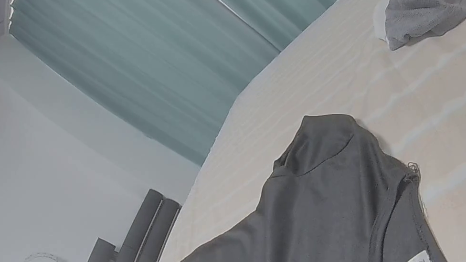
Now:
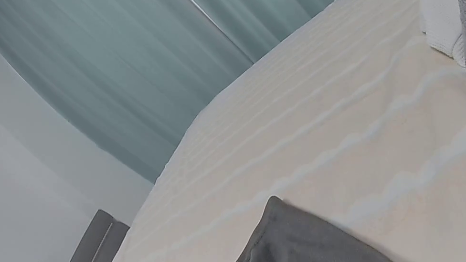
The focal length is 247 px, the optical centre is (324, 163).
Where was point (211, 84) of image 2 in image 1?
[245, 72]
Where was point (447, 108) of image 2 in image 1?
[378, 65]
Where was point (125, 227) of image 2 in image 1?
[175, 203]
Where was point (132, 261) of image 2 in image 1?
[206, 194]
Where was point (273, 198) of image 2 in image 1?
[306, 116]
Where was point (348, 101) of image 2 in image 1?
[342, 69]
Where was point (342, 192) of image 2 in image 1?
[336, 106]
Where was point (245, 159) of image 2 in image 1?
[288, 109]
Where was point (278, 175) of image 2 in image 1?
[308, 110]
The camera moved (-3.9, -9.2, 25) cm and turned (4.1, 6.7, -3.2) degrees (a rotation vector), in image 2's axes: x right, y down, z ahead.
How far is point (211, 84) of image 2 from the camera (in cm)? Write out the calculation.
In image 1: (245, 72)
Lens distortion: too large to triangulate
Depth by eye ≈ 146.4 cm
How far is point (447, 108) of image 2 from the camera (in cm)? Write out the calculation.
In image 1: (378, 65)
Lens distortion: too large to triangulate
Depth by eye ≈ 17.0 cm
